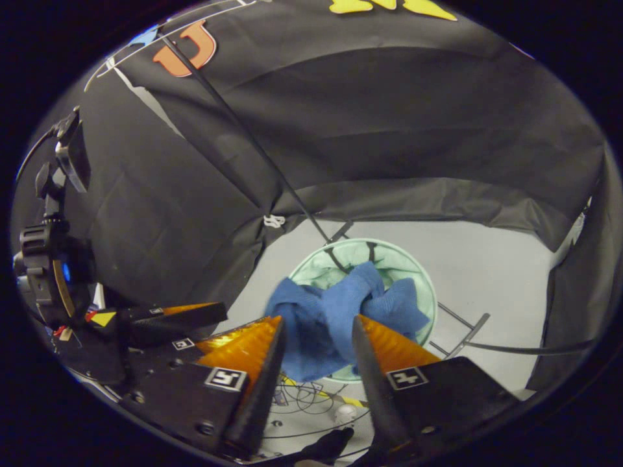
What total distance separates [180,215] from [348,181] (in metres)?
0.727

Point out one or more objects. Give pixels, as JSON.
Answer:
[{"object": "hamper", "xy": [417, 276]}]

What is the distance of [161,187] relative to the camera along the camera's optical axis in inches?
26.10

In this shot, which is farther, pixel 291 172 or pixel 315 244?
pixel 315 244

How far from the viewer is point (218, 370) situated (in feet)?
0.220

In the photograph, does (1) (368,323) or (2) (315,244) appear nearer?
(1) (368,323)

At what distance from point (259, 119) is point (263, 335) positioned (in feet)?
1.915

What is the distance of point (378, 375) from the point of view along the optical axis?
75 millimetres

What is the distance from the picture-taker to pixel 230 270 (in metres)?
1.024

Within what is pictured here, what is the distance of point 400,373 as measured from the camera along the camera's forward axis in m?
0.067

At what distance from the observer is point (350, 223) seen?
84.8cm

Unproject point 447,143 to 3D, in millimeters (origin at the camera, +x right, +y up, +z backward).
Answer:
(397, 305, -467)

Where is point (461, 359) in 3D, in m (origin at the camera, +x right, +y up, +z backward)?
(0.074, -0.071, -0.065)

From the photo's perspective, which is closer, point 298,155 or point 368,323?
point 368,323

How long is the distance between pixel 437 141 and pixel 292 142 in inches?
16.97

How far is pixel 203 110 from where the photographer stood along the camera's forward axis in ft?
1.618

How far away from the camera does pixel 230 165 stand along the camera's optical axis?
2.264 ft

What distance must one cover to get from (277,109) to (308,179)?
307 millimetres
